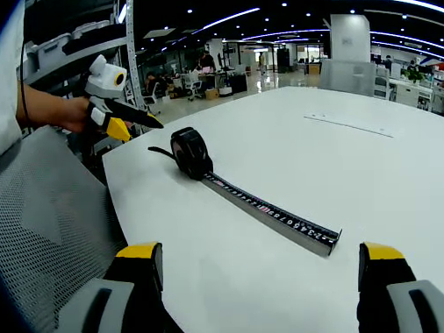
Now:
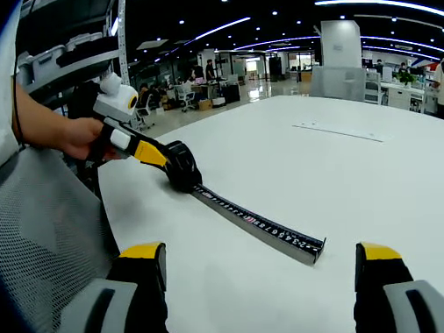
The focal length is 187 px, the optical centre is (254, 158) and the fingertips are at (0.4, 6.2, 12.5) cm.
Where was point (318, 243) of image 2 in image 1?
[333, 234]
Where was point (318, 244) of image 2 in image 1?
[334, 236]
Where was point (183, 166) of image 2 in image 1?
[195, 153]
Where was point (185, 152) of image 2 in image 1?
[197, 138]
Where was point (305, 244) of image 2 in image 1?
[320, 235]
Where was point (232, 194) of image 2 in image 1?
[243, 182]
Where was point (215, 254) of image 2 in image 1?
[227, 244]
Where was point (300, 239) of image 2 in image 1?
[315, 230]
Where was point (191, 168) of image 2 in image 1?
[203, 156]
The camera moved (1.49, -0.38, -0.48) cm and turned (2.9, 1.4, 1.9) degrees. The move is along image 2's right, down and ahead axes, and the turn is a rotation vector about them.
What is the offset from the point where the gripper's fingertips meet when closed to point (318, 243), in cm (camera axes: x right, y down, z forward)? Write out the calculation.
In image 1: (333, 234)
Lens distortion: too large to triangulate
Depth by eye ≈ 18.5 cm
Right of the camera ≈ 7.1 cm
Down from the camera ≈ 9.5 cm
From the fingertips = (right, down, depth) - fingertips = (7.1, 9.5, 18.5) - (0.4, 6.2, 12.5) = (6.7, 3.3, 6.0) cm
Between the fingers? no
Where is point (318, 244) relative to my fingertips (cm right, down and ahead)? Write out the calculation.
In image 1: (334, 236)
Lens distortion: too large to triangulate
Depth by eye ≈ 18.3 cm
Right of the camera ≈ 7.1 cm
Down from the camera ≈ 9.7 cm
From the fingertips = (right, down, depth) - fingertips = (7.1, 9.7, 18.3) - (0.4, 6.2, 12.5) = (6.7, 3.5, 5.8) cm
Between the fingers? no
